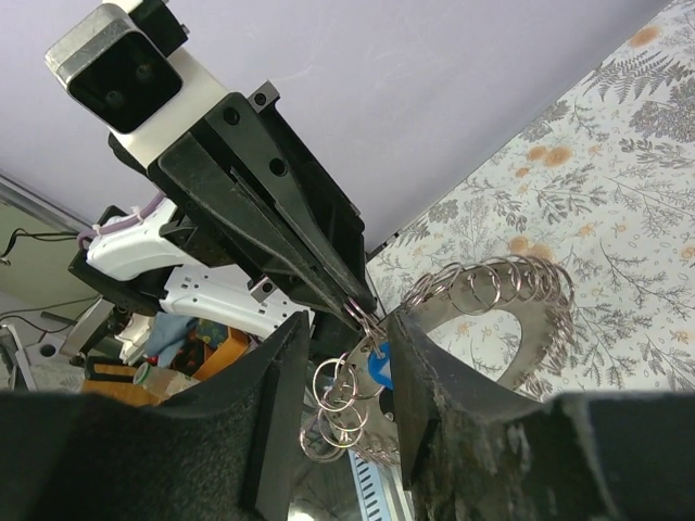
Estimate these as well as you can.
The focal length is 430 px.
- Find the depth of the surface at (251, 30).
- 622 mm.
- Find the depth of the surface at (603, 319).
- 462 mm.
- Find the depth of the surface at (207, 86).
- 210 mm.
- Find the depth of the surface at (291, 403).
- 102 mm.
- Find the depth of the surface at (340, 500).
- 563 mm.
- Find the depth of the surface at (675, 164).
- 502 mm.
